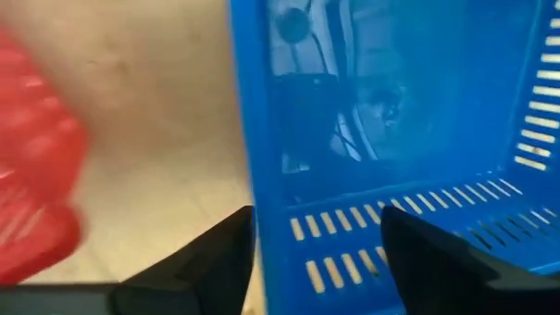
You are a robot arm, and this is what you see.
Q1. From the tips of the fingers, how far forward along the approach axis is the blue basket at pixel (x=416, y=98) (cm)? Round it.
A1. Estimated 7 cm.

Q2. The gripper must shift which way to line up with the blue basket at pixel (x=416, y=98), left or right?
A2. I'm going with right.

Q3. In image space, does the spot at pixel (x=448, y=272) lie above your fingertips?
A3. No.

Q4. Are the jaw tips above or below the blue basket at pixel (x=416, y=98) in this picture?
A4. In the picture, the jaw tips are below the blue basket at pixel (x=416, y=98).

